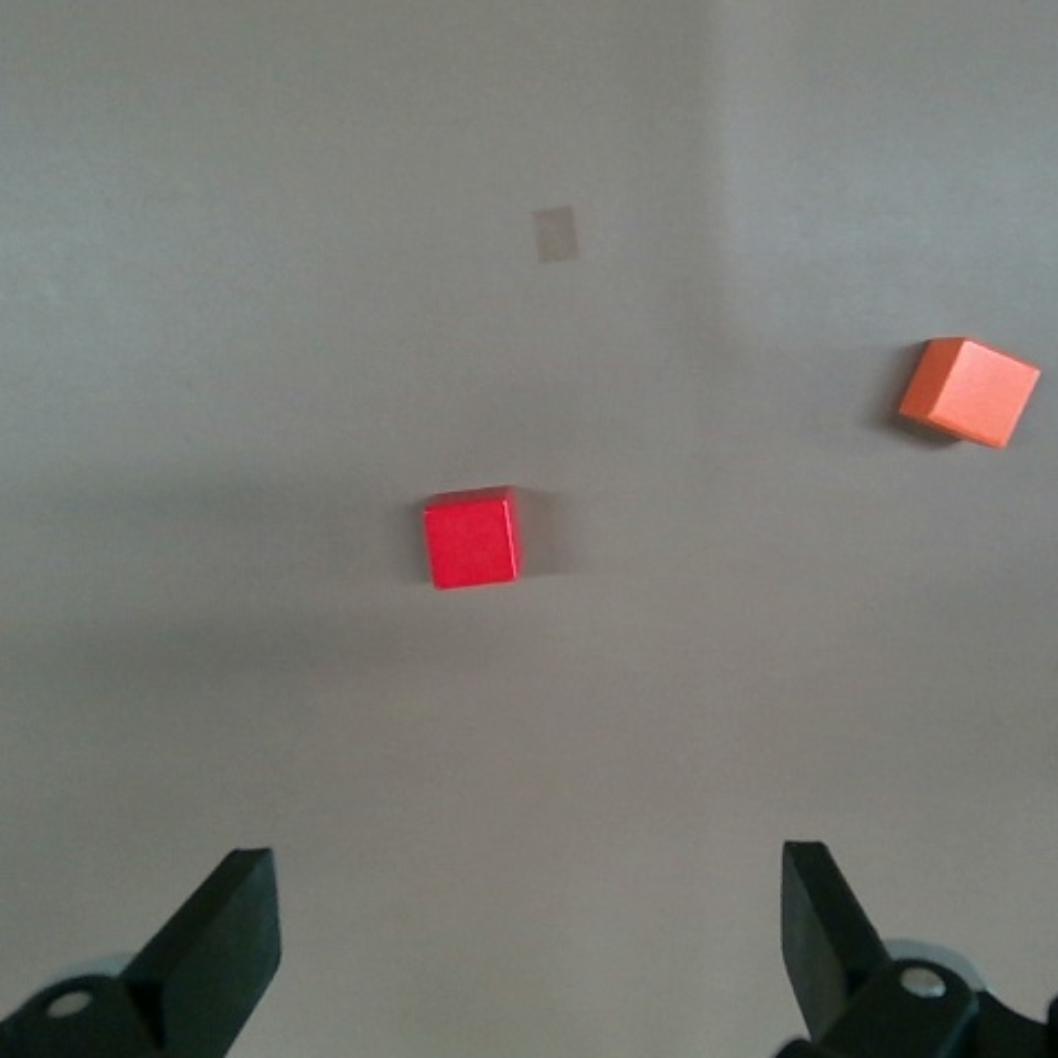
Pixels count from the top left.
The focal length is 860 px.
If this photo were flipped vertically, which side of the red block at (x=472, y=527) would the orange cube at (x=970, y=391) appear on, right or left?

Right.

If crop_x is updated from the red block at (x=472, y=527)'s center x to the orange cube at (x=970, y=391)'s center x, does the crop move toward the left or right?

Right.

